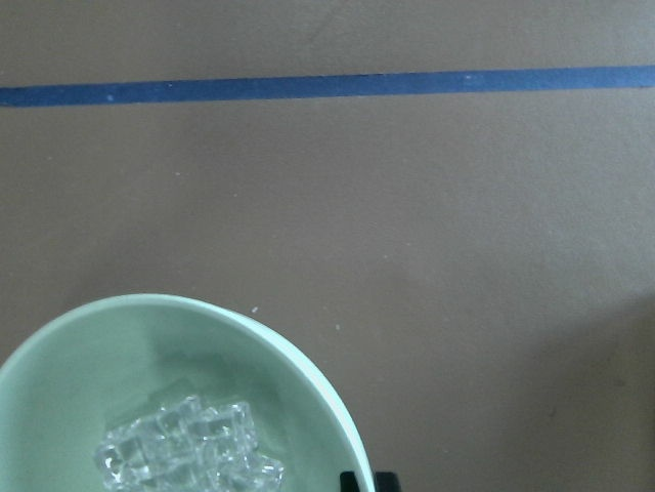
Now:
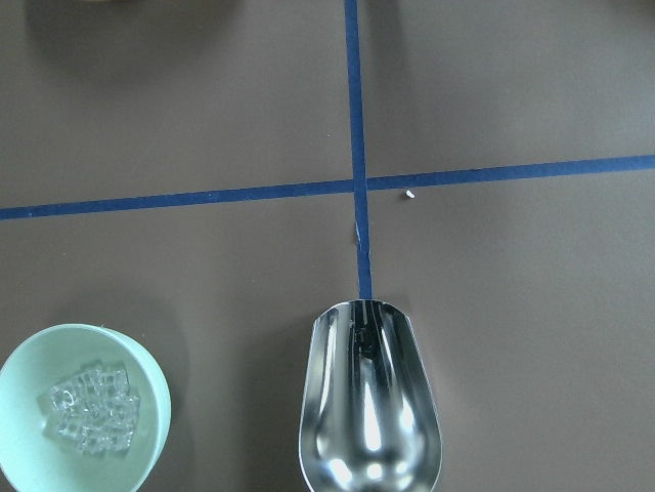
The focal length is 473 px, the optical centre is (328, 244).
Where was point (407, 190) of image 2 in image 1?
out of view
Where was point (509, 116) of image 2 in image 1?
out of view
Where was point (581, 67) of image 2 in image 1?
out of view
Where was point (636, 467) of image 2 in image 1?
out of view
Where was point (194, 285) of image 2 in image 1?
[440, 235]
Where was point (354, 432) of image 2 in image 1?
out of view
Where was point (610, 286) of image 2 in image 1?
out of view
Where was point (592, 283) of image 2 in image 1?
out of view
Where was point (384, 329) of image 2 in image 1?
out of view
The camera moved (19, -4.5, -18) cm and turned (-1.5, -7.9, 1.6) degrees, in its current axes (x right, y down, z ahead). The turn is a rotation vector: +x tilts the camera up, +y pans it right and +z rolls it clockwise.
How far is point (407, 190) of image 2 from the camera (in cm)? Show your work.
In image 1: out of view, so can't triangulate
Estimated depth ≈ 36.6 cm
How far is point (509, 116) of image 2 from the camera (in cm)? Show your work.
In image 1: out of view, so can't triangulate
Estimated depth ≈ 35.7 cm
